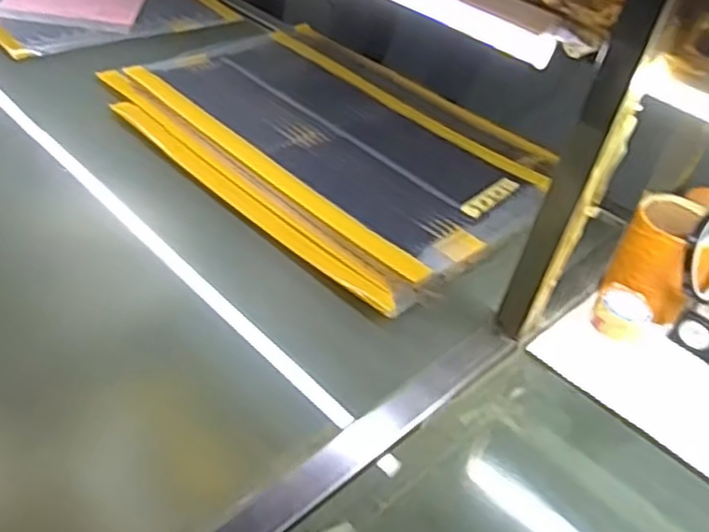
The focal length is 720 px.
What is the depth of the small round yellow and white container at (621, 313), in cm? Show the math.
Edge pixels: (590, 315), (652, 315)
Physical span ~ 6.0 cm
Span in pixels = 652 - 590 = 62 px
Distance from the camera = focal length * physical span / span in pixels = 720 * 6.0 / 62 = 69.7 cm
